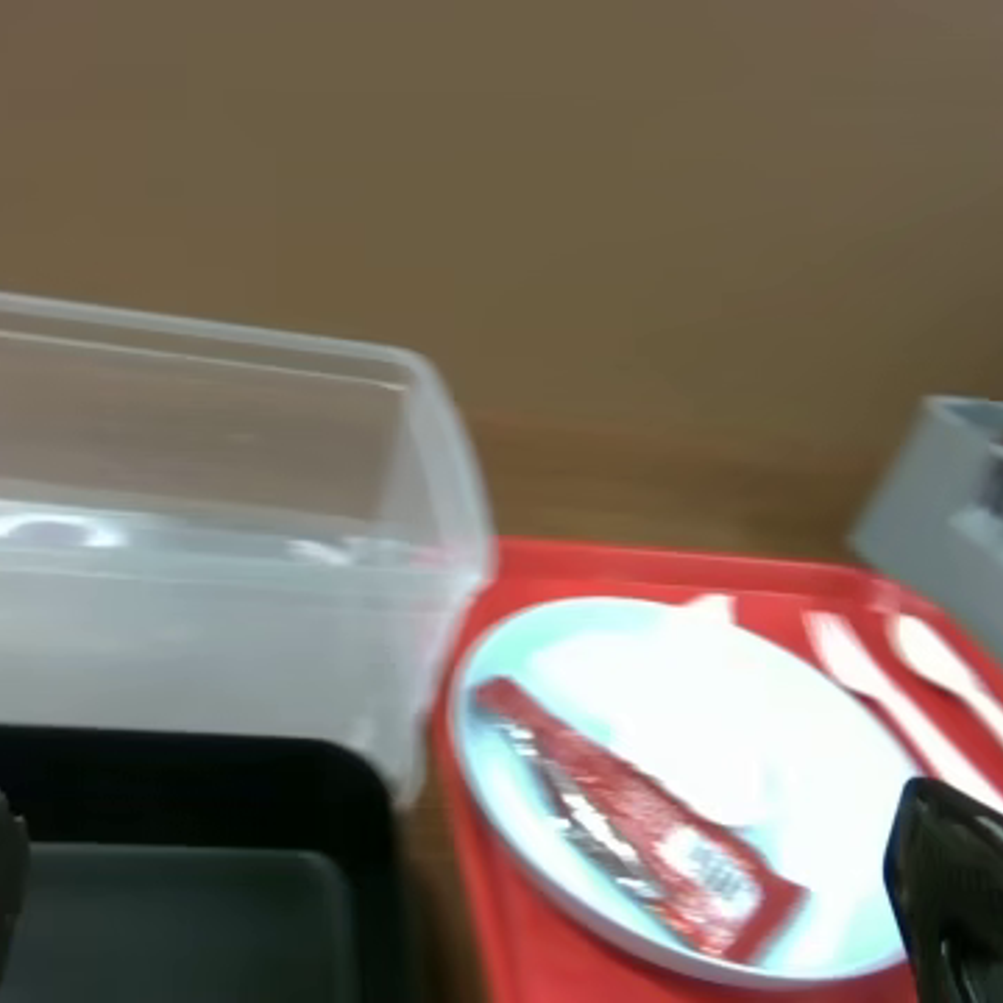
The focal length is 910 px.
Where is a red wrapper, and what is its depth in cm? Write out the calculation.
Pixel: (722, 904)
Endpoints: (474, 693), (771, 937)
Size in pixels = √((771 − 474)² + (937 − 693)²) = 384 px
True size ≈ 13.1 cm
Depth = focal length × true size / size in pixels = 910 × 13.1 / 384 = 31.0 cm
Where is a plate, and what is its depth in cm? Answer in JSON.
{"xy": [823, 764], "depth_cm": 37.0}
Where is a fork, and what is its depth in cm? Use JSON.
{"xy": [853, 670], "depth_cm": 43.3}
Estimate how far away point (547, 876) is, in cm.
28.7
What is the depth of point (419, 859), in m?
0.295
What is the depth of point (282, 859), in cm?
28.5
